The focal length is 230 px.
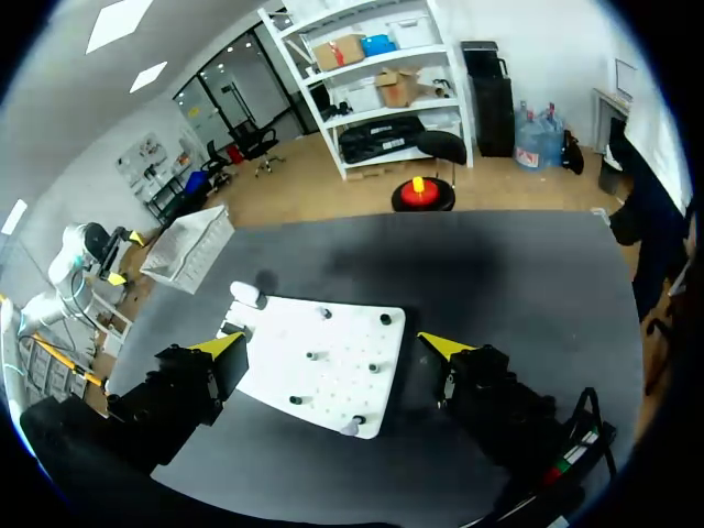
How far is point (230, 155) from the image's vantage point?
4005 millimetres

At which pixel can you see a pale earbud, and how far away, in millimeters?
[350, 425], 179 millimeters

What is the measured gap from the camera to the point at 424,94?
1400 millimetres

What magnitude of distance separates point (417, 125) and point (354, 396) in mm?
1942

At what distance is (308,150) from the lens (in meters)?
3.070

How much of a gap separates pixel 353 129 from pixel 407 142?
1.649 ft

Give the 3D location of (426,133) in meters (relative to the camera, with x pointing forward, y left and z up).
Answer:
(0.976, -0.428, 0.605)

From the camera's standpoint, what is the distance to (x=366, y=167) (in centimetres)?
201.7

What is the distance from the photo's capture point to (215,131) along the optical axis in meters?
3.601

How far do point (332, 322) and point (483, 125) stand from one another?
1959mm

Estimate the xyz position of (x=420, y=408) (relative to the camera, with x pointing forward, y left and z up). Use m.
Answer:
(0.192, -0.084, -0.157)

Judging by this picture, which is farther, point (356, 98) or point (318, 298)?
point (356, 98)

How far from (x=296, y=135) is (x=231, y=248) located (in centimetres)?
400.4

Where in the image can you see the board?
(318, 385)

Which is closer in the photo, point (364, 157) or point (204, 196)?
point (364, 157)

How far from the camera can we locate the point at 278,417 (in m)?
0.234

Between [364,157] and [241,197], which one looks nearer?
[364,157]

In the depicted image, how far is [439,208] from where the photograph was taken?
0.932m

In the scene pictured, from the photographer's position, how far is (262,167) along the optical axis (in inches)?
131.02
